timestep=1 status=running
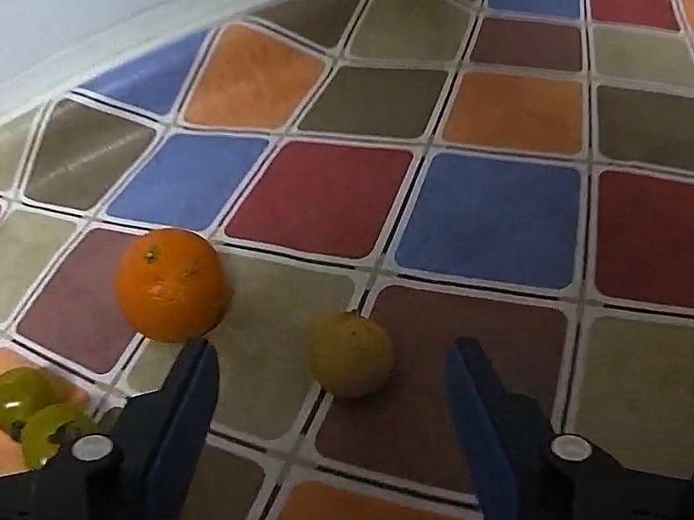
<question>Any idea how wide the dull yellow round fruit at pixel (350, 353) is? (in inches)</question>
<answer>1.0</answer>
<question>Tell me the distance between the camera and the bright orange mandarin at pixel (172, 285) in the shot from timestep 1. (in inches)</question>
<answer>6.7</answer>
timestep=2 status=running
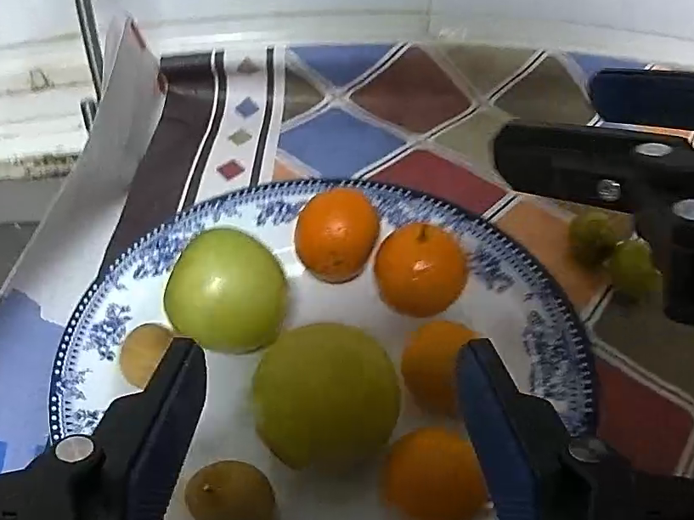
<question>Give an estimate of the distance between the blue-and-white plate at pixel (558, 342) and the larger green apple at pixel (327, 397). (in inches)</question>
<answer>4.3</answer>
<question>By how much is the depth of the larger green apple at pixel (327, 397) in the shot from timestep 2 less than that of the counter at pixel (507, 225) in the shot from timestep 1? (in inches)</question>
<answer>2.0</answer>
